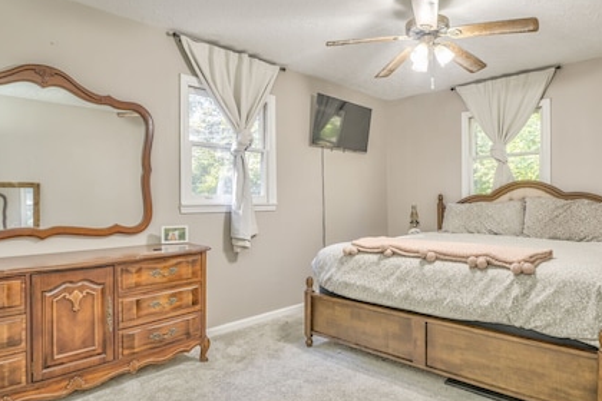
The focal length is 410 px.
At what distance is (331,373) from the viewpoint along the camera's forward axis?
2.75m

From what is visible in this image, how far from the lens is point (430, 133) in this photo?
16.6 ft

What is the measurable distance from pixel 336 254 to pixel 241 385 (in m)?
1.13

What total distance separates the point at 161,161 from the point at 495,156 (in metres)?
3.37

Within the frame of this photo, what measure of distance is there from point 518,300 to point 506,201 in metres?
2.46

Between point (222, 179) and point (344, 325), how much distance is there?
1.79 m

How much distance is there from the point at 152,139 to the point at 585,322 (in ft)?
10.6

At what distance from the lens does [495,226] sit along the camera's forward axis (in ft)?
13.4

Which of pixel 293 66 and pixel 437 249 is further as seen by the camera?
pixel 293 66

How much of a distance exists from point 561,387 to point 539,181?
2.75 meters

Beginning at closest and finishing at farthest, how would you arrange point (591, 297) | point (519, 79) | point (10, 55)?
point (591, 297) < point (10, 55) < point (519, 79)

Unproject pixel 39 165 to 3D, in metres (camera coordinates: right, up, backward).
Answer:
(-1.70, 0.22, -3.00)

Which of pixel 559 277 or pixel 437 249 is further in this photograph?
pixel 437 249

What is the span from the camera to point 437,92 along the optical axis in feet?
16.3

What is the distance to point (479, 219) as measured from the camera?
13.9ft

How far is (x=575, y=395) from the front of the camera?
1835mm

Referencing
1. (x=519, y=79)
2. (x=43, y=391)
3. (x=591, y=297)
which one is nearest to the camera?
(x=591, y=297)

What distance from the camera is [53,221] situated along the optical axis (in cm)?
304

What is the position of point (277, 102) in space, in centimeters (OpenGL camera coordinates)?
(-21, 100, -429)

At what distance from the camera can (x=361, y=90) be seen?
5.10 metres

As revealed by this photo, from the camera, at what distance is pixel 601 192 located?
365cm

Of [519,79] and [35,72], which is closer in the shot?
[35,72]

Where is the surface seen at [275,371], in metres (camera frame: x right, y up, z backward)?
(-0.16, -1.19, -2.84)
